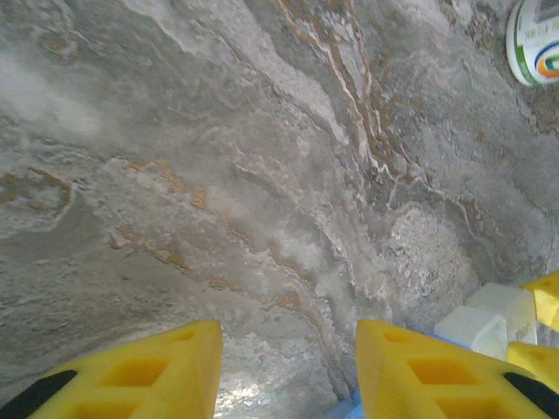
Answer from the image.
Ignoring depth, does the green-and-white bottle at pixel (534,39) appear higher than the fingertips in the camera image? yes
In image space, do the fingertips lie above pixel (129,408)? yes
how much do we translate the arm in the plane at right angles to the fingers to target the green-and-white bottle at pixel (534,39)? 129 millimetres right, then 76 millimetres up
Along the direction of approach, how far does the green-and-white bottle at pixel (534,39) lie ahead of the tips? 132 millimetres
